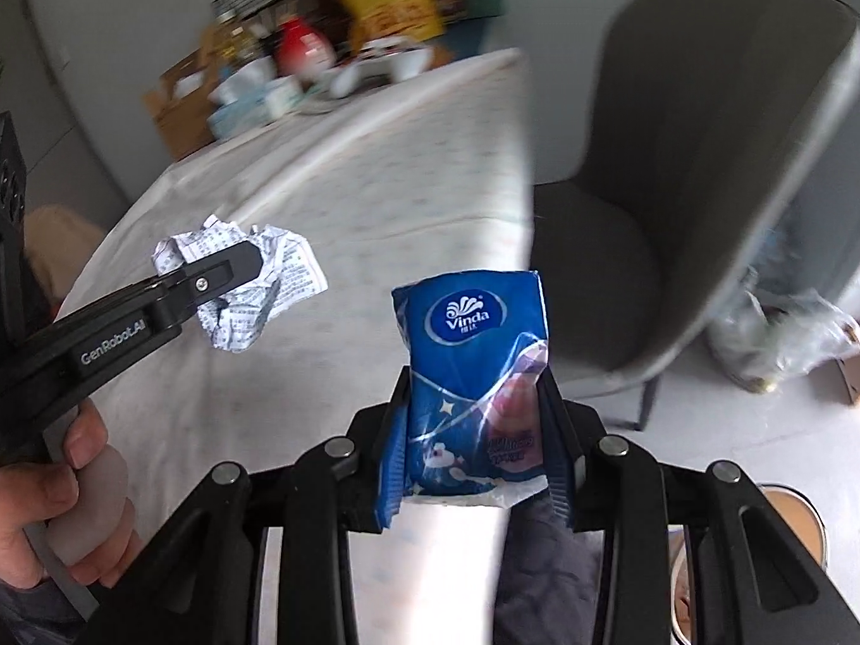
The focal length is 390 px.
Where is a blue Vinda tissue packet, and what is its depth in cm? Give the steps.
Position in the image: (473, 331)
Endpoints: (411, 394), (535, 384)
Size in the image = sqrt((535 - 411)**2 + (394 - 384)**2) = 124 px
Actual size ~ 3.3 cm
Distance = focal length * actual size / size in the image = 390 * 3.3 / 124 = 10.4 cm
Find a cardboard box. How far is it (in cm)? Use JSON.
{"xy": [182, 119], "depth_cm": 52.5}
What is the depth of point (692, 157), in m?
0.44
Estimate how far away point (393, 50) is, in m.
0.47
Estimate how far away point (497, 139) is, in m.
0.34
